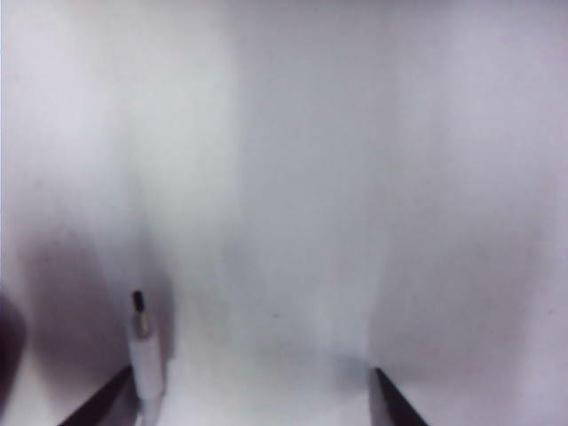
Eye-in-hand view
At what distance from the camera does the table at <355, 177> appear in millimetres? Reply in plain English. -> Roughly 80 mm.
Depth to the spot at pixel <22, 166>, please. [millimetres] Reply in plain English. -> 78 mm from the camera.
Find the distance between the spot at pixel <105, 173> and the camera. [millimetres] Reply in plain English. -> I'd say 79 mm.
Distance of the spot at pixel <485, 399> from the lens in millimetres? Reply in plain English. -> Roughly 100 mm from the viewpoint.
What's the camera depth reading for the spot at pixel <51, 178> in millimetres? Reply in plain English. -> Its depth is about 79 mm.
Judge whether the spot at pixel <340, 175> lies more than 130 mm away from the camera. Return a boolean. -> False
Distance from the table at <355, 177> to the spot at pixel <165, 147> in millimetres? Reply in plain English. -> 37 mm
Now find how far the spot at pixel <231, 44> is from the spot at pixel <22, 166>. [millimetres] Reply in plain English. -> I get 47 mm.
